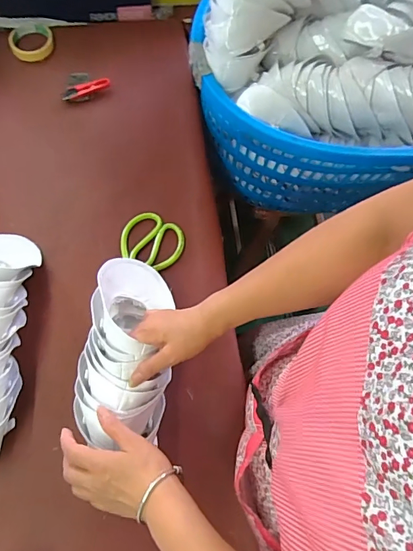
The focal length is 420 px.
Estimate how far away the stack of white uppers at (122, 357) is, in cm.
58.0
